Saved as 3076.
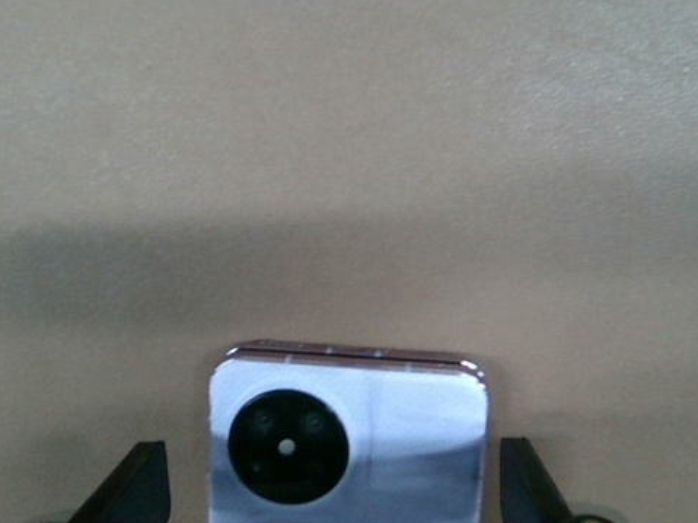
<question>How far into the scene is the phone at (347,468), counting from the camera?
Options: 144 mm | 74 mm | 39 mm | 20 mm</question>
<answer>144 mm</answer>
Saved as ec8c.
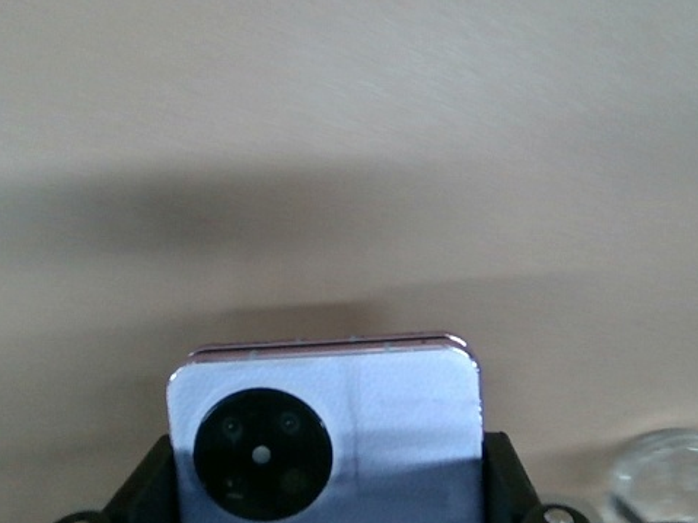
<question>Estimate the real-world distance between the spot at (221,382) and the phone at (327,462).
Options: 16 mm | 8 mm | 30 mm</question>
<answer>30 mm</answer>
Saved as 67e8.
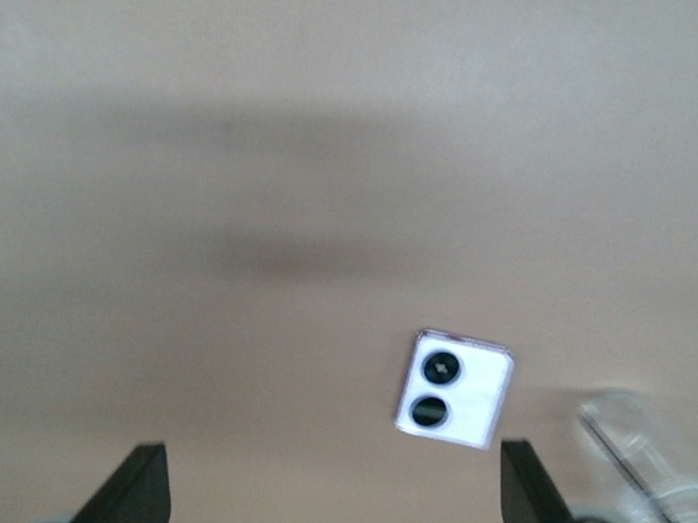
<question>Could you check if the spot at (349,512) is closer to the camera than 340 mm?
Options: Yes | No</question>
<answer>No</answer>
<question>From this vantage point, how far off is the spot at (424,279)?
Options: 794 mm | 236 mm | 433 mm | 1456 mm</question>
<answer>433 mm</answer>
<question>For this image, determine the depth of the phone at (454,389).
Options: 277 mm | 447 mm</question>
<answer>447 mm</answer>
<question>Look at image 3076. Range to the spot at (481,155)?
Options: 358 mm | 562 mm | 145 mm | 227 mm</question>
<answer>145 mm</answer>
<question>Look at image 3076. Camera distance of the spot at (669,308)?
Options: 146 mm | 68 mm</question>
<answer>146 mm</answer>
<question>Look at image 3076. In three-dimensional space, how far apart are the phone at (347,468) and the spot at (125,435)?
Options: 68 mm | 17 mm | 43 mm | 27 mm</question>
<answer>68 mm</answer>
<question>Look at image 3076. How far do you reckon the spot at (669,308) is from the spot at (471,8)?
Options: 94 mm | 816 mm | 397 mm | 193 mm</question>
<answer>94 mm</answer>
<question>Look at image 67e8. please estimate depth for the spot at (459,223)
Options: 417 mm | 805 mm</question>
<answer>417 mm</answer>
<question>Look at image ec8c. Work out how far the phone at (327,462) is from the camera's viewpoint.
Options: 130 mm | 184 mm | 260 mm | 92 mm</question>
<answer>130 mm</answer>
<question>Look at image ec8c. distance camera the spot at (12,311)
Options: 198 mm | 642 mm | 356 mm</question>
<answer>198 mm</answer>
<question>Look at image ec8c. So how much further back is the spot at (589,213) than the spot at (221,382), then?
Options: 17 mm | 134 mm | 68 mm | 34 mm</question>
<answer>68 mm</answer>
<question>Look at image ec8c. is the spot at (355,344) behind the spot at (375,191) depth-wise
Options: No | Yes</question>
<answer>No</answer>
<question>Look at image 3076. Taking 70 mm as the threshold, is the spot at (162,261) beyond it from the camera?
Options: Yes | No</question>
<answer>Yes</answer>
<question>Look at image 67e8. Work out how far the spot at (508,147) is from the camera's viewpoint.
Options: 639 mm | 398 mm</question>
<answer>398 mm</answer>
